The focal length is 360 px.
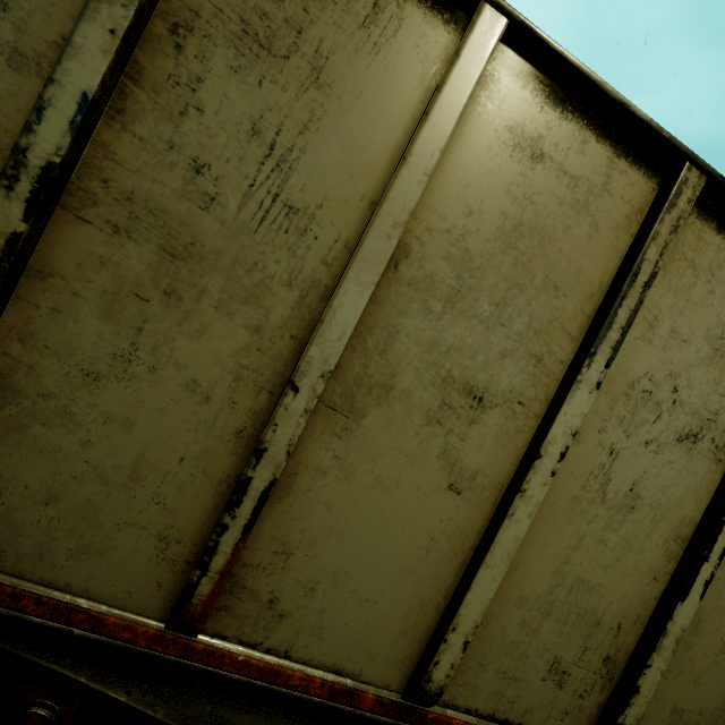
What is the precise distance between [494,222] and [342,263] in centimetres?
70

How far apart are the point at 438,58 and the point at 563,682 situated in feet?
10.0

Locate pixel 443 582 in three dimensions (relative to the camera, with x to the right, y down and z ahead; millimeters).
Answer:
(386, 1050, 1728)

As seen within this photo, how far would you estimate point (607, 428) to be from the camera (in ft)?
5.93

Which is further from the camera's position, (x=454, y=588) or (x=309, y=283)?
(x=454, y=588)

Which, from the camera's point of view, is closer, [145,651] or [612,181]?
[145,651]

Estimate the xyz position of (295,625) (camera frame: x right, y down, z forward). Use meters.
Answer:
(-0.30, 1.17, 1.62)

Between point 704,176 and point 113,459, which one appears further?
point 704,176

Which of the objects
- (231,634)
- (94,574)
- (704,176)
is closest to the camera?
(94,574)

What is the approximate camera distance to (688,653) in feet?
6.70

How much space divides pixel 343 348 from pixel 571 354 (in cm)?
111

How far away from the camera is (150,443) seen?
1438 mm

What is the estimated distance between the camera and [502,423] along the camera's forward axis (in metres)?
1.70

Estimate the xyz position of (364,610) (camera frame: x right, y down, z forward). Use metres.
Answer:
(0.01, 1.14, 1.67)

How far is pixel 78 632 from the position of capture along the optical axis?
144 centimetres

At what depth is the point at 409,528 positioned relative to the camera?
1.67m

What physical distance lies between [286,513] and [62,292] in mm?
1215

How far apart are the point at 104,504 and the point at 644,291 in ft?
8.19

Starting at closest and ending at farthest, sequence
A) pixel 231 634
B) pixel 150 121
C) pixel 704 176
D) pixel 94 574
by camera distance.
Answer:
pixel 150 121 < pixel 94 574 < pixel 231 634 < pixel 704 176

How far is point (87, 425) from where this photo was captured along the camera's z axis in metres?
1.39

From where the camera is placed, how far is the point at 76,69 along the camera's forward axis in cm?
121

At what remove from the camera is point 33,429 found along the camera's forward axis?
1.36 metres

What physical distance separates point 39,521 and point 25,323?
76cm
